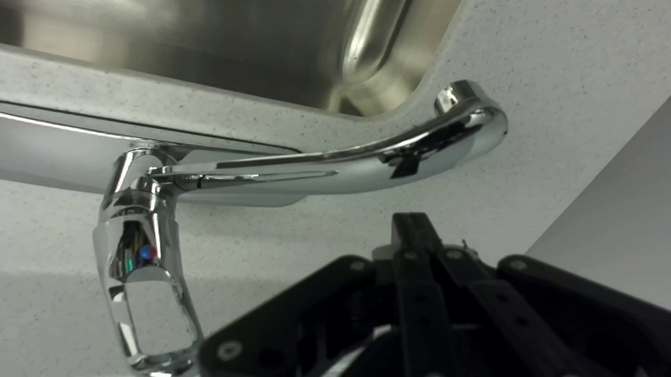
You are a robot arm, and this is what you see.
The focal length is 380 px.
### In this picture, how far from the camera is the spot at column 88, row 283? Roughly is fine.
349 mm

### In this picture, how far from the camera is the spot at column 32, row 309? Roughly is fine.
317 mm

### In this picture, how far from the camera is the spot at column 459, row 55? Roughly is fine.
293 mm

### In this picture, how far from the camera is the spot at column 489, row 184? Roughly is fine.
393 mm

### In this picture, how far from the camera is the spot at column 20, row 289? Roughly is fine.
327 mm

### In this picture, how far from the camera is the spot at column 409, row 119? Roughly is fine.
321 mm

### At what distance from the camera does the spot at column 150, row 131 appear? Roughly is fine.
277 mm

